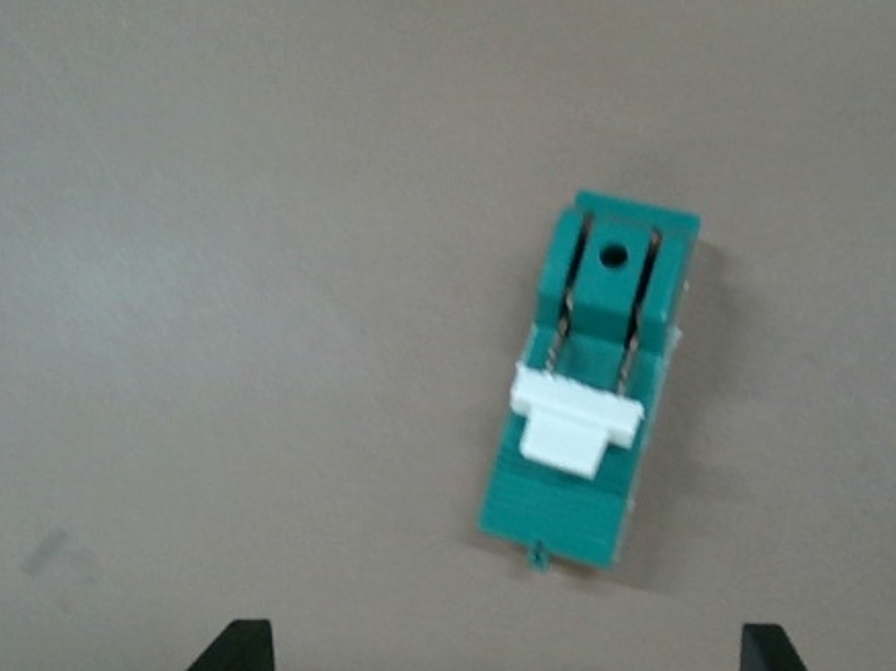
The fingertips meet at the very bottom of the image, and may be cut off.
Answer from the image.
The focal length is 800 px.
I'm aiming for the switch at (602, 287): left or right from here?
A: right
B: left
A
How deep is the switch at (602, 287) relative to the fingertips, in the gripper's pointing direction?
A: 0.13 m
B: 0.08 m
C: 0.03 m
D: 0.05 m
B
